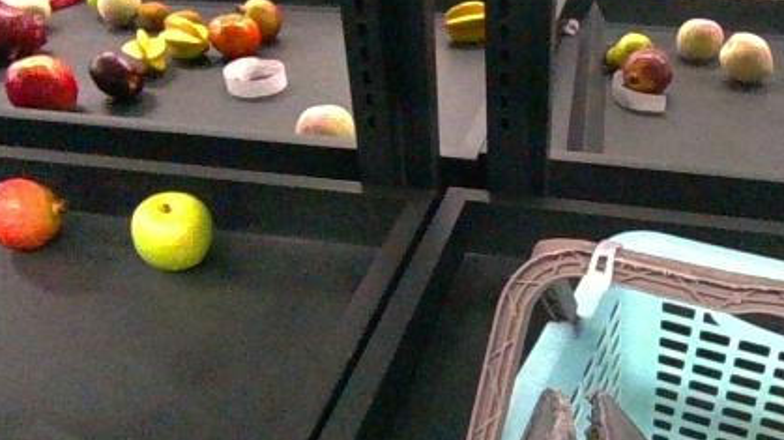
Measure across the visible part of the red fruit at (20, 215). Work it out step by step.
True size ≈ 8.1 cm
Edge pixels: (4, 248), (37, 182)
Size in the image = √((37 - 4)² + (248 - 182)²) = 74 px
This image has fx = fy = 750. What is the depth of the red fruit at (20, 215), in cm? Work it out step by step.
Depth = focal length × true size / size in the image = 750 × 8.1 / 74 = 82.1 cm
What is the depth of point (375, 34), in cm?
72.6
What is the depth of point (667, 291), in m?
0.310
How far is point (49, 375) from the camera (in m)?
0.683
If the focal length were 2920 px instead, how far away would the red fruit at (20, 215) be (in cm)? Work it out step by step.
Depth = focal length × true size / size in the image = 2920 × 8.1 / 74 = 319.6 cm
